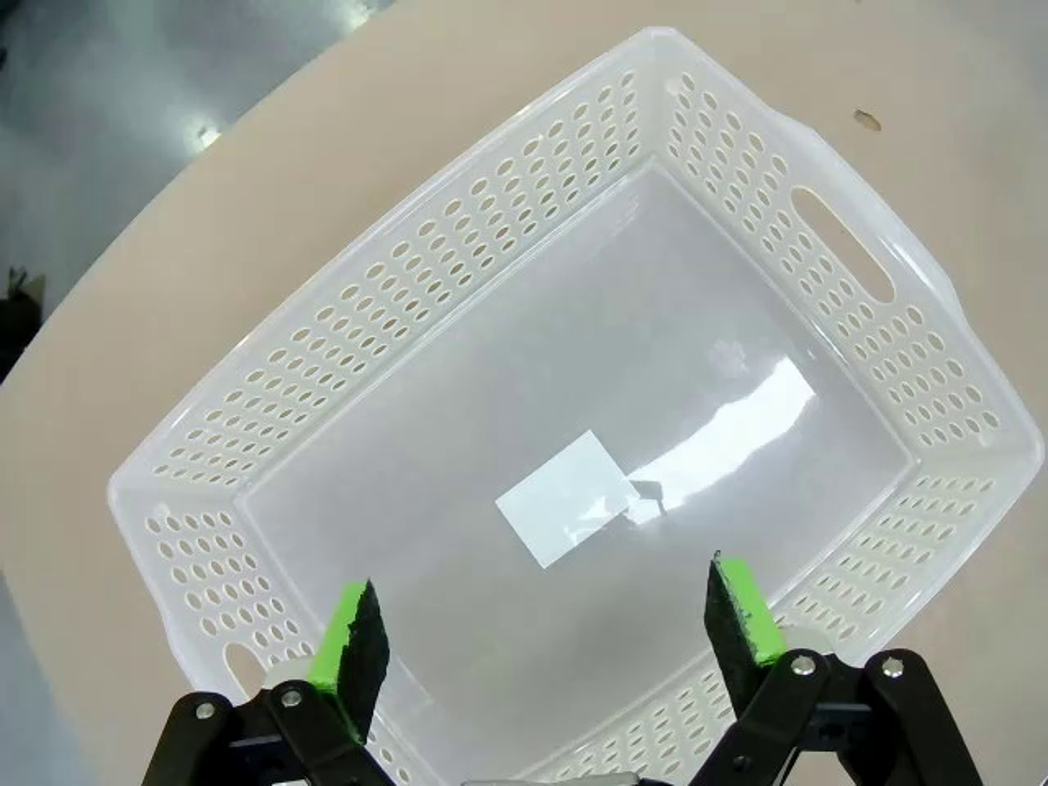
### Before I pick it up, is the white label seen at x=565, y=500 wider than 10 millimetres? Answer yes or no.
yes

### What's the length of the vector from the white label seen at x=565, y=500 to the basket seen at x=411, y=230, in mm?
About 123 millimetres, straight-line.

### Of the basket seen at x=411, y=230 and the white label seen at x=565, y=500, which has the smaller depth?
The basket is closest.

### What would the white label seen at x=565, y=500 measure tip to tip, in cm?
It comes to about 5.0 centimetres.

